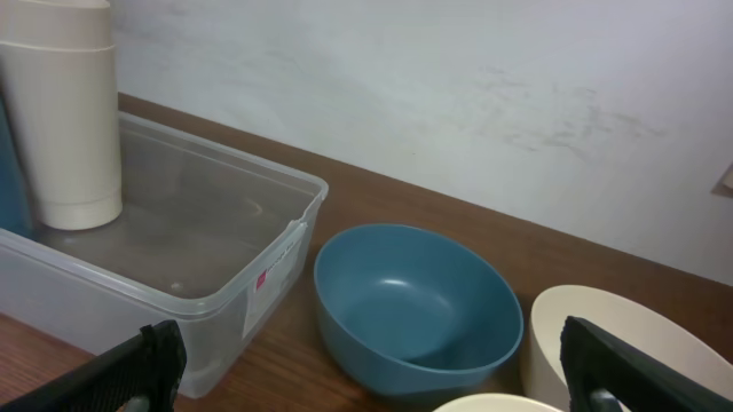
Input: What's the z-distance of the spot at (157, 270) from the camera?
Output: 33.5 cm
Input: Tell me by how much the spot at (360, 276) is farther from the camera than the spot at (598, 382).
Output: 27.8 cm
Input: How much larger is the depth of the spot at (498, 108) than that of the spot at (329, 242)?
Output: 24.1 cm
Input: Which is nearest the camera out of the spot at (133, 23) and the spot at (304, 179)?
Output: the spot at (304, 179)
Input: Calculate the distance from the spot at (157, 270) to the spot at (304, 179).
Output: 15.7 cm
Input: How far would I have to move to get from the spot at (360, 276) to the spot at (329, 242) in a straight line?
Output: 6.2 cm
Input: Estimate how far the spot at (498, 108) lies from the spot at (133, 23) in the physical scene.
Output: 64.3 cm
